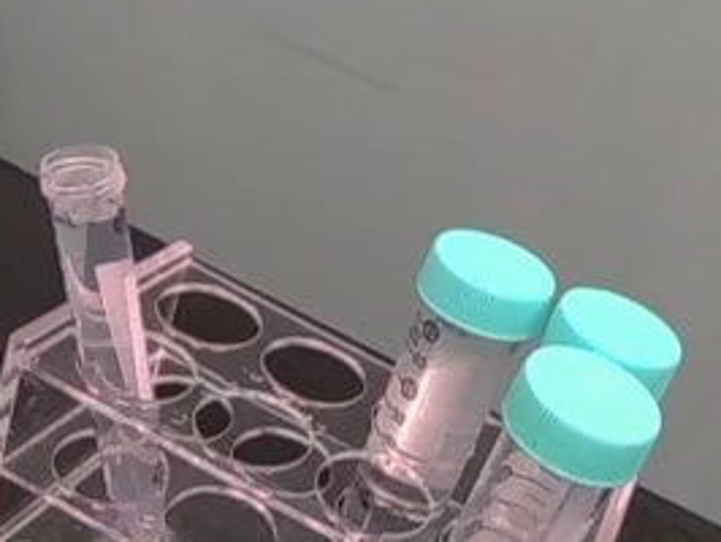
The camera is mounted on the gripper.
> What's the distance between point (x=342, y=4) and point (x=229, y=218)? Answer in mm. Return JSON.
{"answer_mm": 209}
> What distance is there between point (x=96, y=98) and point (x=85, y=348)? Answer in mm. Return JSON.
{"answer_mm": 661}
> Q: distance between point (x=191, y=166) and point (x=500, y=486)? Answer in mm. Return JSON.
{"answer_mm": 672}
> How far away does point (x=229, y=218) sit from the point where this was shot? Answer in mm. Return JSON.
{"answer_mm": 894}
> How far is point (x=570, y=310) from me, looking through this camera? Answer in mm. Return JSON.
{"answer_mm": 262}
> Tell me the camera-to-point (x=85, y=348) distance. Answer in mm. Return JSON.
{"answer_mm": 274}
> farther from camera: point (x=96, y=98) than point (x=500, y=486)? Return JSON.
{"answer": true}
